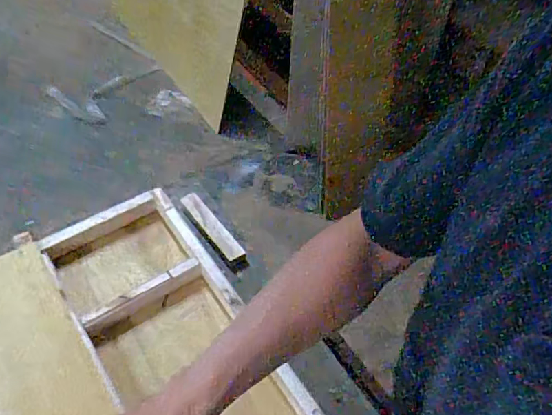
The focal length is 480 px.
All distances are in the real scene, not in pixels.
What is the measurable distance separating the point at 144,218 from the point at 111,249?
65 mm

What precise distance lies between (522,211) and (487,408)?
177 millimetres

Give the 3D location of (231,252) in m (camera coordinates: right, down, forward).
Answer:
(-0.068, 0.069, 0.729)

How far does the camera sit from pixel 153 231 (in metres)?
0.713

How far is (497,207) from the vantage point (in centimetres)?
43.3

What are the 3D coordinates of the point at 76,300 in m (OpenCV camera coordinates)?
(-0.269, 0.126, 0.645)

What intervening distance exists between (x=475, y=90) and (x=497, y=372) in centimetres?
25.0

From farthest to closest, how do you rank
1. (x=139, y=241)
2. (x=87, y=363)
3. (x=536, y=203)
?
(x=139, y=241), (x=87, y=363), (x=536, y=203)

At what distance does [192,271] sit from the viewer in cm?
65.5

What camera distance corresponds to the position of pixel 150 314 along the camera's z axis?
63.4 centimetres

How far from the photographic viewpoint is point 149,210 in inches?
28.18

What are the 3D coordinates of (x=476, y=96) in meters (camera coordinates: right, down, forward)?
(0.168, -0.092, 0.400)

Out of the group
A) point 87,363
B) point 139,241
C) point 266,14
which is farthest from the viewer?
point 139,241

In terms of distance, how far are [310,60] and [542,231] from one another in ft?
1.088

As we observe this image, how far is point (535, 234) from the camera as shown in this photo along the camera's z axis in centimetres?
42.2

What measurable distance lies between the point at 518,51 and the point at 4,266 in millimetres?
642

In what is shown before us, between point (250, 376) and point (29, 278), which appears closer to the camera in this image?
point (250, 376)

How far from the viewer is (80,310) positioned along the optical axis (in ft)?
2.101

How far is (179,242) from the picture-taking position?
0.707 m

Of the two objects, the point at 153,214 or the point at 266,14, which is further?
the point at 153,214

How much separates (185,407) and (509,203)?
0.340 metres

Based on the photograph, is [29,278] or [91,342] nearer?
[91,342]

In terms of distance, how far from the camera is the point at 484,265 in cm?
44.2
